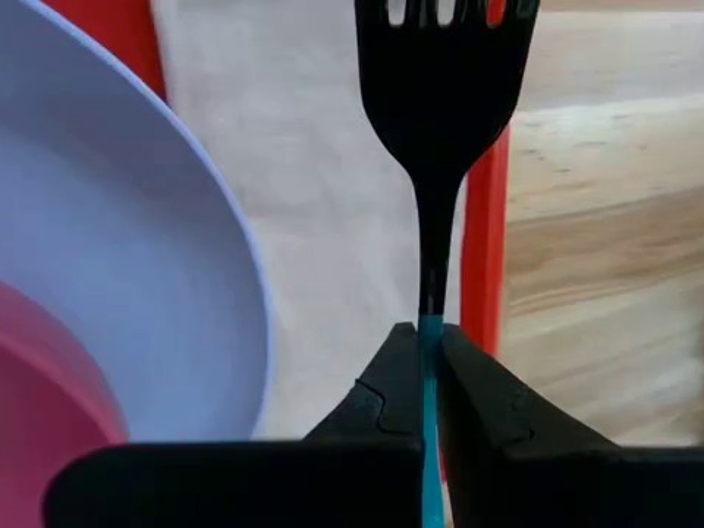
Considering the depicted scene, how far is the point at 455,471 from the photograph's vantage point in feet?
0.262

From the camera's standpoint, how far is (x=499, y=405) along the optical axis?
0.220 ft

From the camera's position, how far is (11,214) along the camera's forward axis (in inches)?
6.74

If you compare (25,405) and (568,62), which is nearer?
(25,405)

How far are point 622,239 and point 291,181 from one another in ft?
0.715

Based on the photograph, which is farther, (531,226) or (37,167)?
(531,226)

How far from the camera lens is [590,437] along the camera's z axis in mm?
58

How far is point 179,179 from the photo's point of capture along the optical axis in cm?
17.3

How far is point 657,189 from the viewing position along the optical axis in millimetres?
283

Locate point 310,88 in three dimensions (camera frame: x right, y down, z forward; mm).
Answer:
(-16, -67, 184)

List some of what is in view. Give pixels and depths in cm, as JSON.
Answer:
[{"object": "teal-handled fork", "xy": [436, 90], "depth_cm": 8.6}]

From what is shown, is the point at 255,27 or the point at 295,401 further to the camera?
the point at 295,401

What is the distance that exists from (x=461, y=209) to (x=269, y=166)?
93 millimetres

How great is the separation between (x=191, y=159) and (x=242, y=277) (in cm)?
4.8

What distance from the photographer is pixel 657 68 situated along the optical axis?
25.1cm

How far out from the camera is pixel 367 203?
0.685 ft

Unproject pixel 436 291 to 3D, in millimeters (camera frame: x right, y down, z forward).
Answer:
(17, 6, 96)

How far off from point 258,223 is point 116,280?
0.058 m
